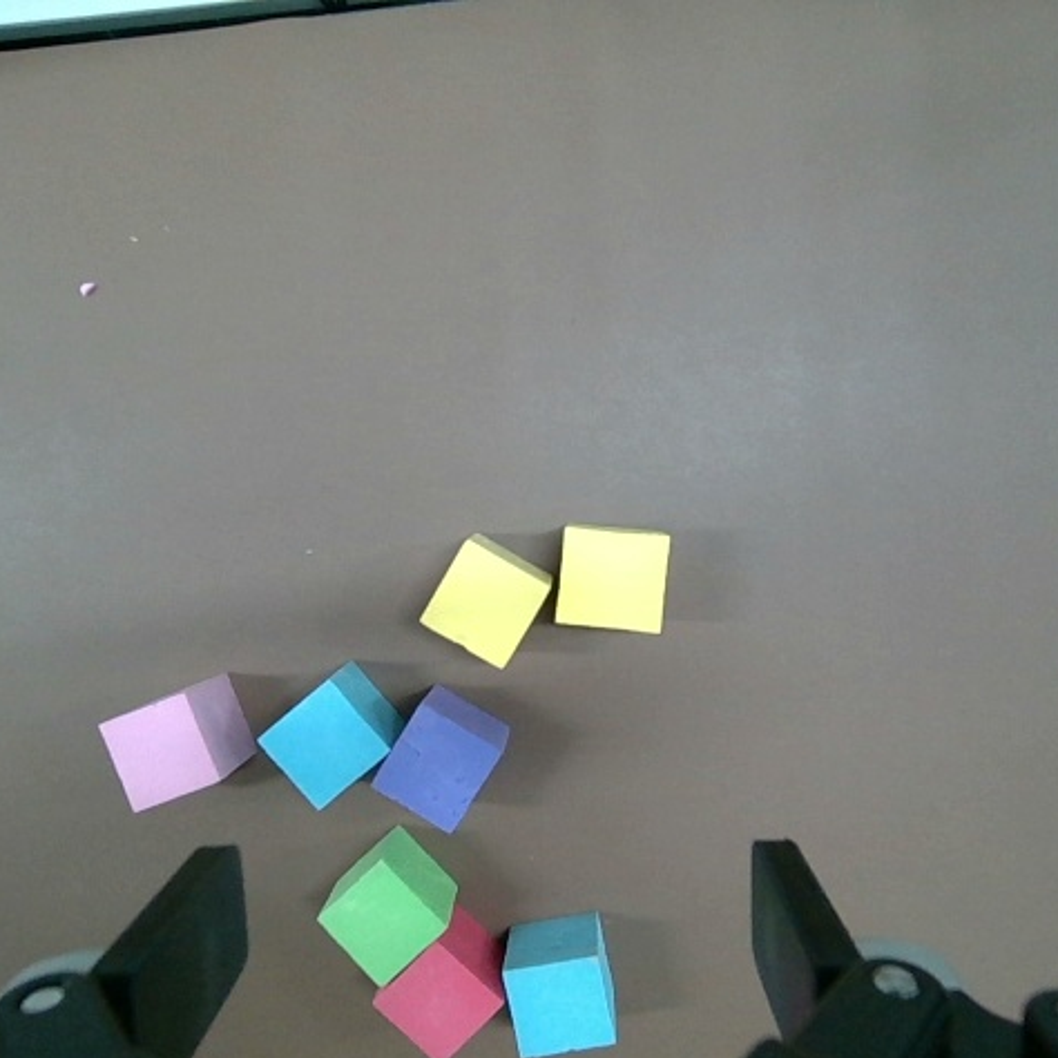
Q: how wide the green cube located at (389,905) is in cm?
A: 7.6 cm
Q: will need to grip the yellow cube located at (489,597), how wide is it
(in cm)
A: 5.9 cm
